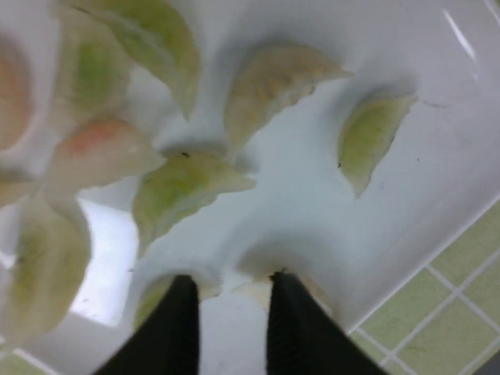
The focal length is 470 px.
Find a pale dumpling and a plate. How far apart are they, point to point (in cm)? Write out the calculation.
Pale dumpling: at (286, 68), depth ≈ 17.8 cm
Plate: at (434, 48), depth ≈ 19.1 cm
Gap in the image plane ≈ 6.2 cm
Depth gap = 19.1 − 17.8 = 1.3 cm
Distance = √(gap in the image plane² + depth gap²) = √(6.2² + 1.3²) = 6.3 cm
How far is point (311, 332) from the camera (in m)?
0.087
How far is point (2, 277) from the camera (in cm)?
20.8
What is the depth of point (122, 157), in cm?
18.2
